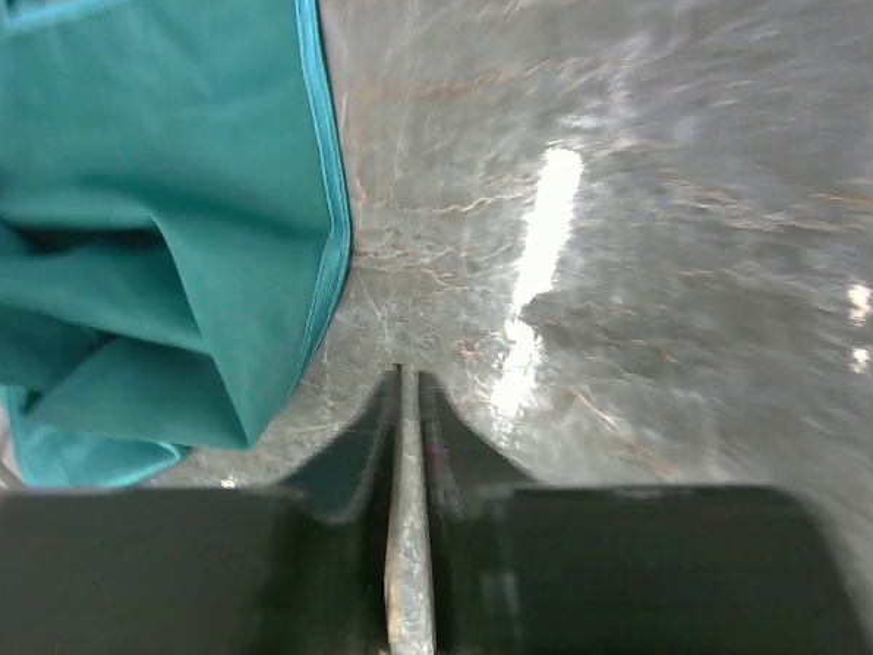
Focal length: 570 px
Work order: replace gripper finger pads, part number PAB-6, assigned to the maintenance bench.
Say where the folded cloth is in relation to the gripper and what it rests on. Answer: The cloth is lying on the shiny surface, ahead of the gripper and to the left.
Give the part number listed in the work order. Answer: The part number listed is PAB-6.
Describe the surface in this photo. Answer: It is a glossy gray, marble-like surface with brownish veins and bright light reflections.
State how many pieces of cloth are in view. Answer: One piece of cloth
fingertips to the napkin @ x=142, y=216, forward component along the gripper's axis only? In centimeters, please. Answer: Estimated 9.4 centimetres.
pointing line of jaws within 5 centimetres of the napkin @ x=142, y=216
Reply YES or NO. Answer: NO
